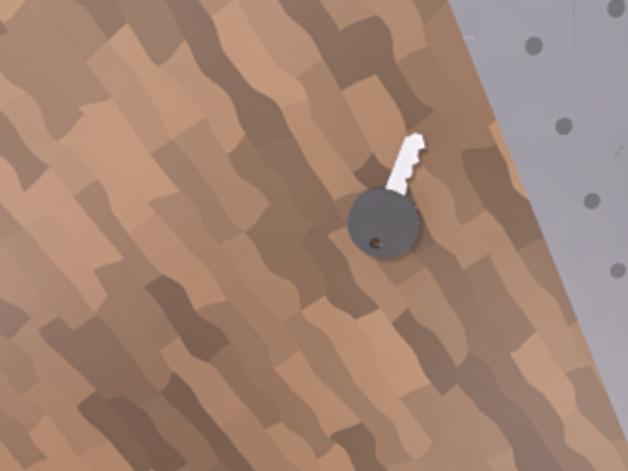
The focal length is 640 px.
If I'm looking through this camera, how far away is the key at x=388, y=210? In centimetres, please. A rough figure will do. Estimated at 21 cm.
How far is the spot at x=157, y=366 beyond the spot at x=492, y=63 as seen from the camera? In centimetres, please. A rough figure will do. Approximately 5 cm.
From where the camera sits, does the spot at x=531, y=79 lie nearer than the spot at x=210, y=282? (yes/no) Yes
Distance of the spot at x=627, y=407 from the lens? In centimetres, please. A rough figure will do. Approximately 22 cm.
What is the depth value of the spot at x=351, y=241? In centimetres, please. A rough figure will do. Roughly 22 cm.
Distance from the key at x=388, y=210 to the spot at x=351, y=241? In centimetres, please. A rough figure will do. That's roughly 2 cm.
